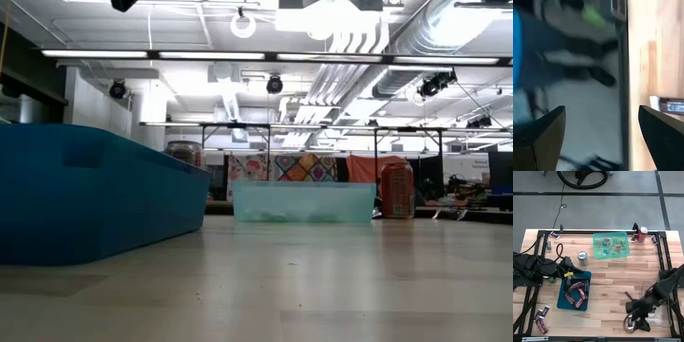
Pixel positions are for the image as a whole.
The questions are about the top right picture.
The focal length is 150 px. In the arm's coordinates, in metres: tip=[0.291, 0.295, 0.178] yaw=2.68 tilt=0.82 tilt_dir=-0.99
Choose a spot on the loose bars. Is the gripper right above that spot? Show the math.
Loose bars: pixel (681, 106)
Where the gripper would land: (673, 99)
Offset right in the image ≈ 0.012 m
Offset up in the image ≈ -0.010 m
Image right, in the arm's axes = (cos(yaw), sin(yaw)) = (cos(2.68), sin(2.68)) = (-0.895, 0.445)
Image up, in the arm's axes = (-sin(yaw), cos(yaw)) = (-0.445, -0.895)
Move = offset right · image right + offset up · image up = 0.012 · (-0.895, 0.445) + (-0.010) · (-0.445, -0.895) = (-0.006, 0.014) m
Target = tip + move = (0.291, 0.295) + (-0.006, 0.014) = (0.285, 0.309) m
Length of the move = √((-0.006)² + 0.014²) = 0.015 m
Lined up (within 0.02 m)? 0.015 < 0.02, so yes
